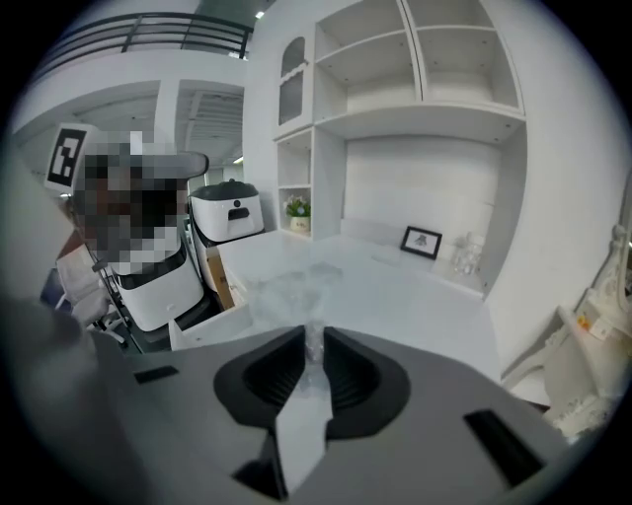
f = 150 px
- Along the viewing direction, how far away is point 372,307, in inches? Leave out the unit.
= 12.5
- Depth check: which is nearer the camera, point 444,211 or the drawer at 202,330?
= drawer at 202,330
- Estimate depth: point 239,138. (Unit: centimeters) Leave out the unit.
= 317.3
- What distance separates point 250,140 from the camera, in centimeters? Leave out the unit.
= 127.1
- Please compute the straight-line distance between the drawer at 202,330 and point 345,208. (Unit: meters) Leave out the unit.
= 0.813
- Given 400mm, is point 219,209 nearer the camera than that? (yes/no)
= no
